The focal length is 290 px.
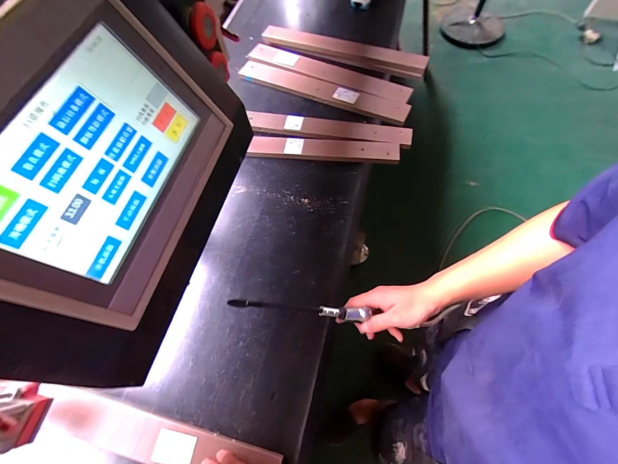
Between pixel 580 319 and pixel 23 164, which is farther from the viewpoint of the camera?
pixel 580 319

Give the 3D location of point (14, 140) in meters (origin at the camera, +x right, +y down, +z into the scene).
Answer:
(-0.165, -0.051, 0.164)

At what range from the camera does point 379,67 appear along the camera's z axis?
2.886 feet

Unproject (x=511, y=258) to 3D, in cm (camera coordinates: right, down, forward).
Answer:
(28.0, 3.7, 40.5)

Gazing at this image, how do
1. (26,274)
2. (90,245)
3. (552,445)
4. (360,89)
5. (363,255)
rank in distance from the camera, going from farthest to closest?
(363,255)
(360,89)
(552,445)
(90,245)
(26,274)

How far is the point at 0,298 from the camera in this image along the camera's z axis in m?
0.156

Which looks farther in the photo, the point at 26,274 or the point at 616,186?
the point at 616,186

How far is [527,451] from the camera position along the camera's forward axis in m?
0.239

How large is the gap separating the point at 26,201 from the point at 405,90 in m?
0.849

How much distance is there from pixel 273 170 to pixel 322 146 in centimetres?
13.6

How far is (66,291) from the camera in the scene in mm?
179

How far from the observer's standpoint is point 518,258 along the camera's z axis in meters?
0.400

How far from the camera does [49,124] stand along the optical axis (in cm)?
17.5

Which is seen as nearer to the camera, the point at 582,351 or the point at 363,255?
the point at 582,351

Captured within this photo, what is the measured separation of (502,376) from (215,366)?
44.0 cm

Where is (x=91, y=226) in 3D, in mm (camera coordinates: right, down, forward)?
(-143, -4, 193)

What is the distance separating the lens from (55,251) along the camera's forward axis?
177 millimetres

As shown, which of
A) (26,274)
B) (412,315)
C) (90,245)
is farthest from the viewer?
(412,315)

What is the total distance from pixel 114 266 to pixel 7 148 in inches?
3.45

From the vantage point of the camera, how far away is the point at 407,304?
0.416m

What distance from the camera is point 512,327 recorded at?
0.324 meters

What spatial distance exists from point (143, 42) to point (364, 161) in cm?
55.3

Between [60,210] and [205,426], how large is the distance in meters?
0.454
